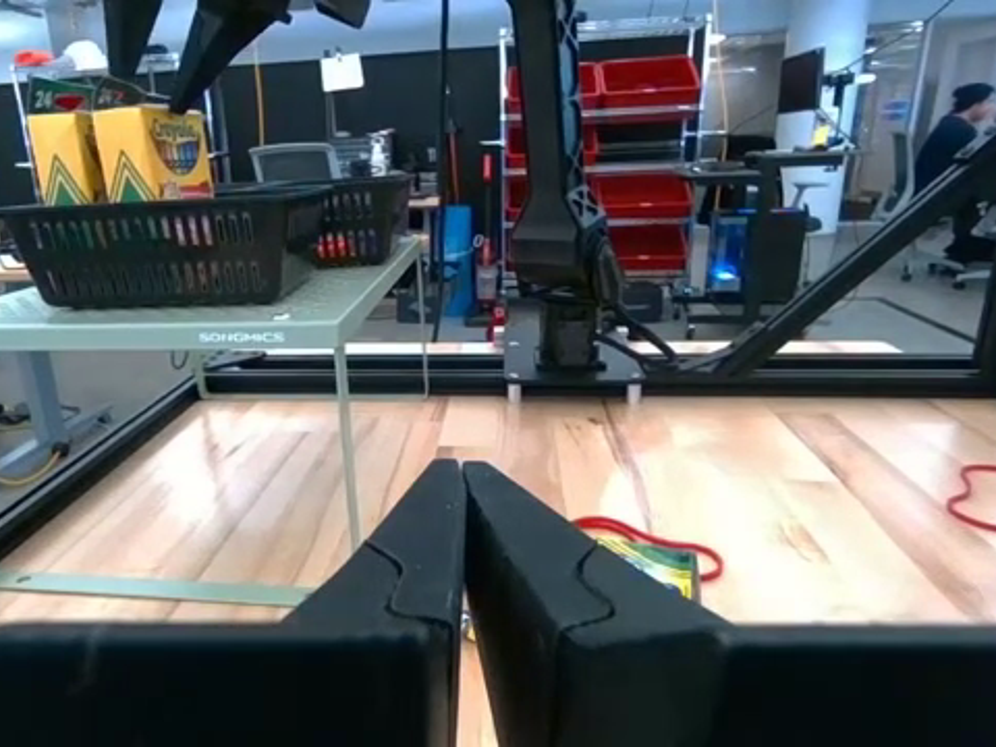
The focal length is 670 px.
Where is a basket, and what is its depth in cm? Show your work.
Position in the image: (177, 252)
Edges: (162, 201), (169, 303)
Size in the image = √((169 - 162)² + (303 - 201)²) = 102 px
Real size ≈ 5.1 cm
Depth = focal length · real size / size in the image = 670 · 5.1 / 102 = 33.5 cm
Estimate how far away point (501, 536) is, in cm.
7.8
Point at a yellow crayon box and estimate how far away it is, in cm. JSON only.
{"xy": [150, 137], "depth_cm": 33.8}
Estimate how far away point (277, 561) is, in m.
0.39
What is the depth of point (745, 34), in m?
3.60
